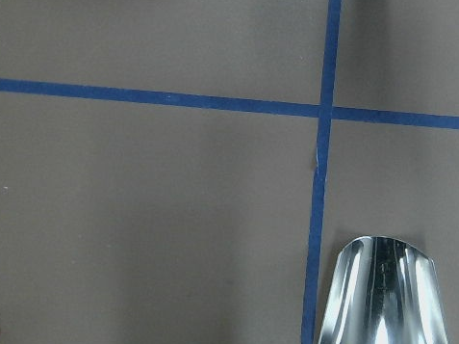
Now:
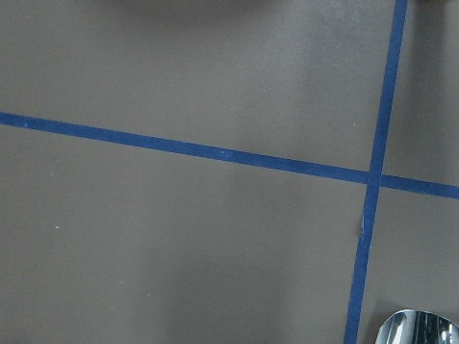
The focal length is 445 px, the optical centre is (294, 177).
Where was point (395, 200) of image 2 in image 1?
[348, 131]
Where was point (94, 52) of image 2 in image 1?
[22, 1]
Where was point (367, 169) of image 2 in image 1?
[317, 102]
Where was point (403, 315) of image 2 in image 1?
[360, 242]
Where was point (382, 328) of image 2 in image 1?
[340, 256]
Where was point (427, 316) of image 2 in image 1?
[385, 240]
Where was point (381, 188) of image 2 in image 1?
[333, 120]
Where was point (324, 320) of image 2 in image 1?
[286, 254]
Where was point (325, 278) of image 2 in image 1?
[284, 214]
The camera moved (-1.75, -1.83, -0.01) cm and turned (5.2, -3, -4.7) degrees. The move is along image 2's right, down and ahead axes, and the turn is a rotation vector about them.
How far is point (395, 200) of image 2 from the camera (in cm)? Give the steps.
Match in image 1: (348, 131)
Lens distortion: small
With the camera's turn undone = (348, 131) rotated by (-5.2, 3, 4.7) degrees = (373, 177)
Shift in y = 177 - 200 = -23 px
Pixels from centre = 177 - 177 = 0 px
Depth = (focal length * move down - pixels from centre * move ahead) / shift = (445 * (-1.83) - 0 * (-0.01)) / (-23) = (-814.35 - 0) / (-23) = -814.35 / (-23) = 35.4 cm
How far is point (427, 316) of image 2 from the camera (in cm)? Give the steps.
Match in image 1: (385, 240)
Lens distortion: small
With the camera's turn undone = (385, 240) rotated by (-5.2, 3, 4.7) degrees = (404, 291)
Shift in y = 291 - 316 = -25 px
Pixels from centre = 291 - 177 = 114 px
Depth = (focal length * move down - pixels from centre * move ahead) / shift = (445 * (-1.83) - 114 * (-0.01)) / (-25) = (-814.35 - (-1.14)) / (-25) = -813.21 / (-25) = 32.5 cm
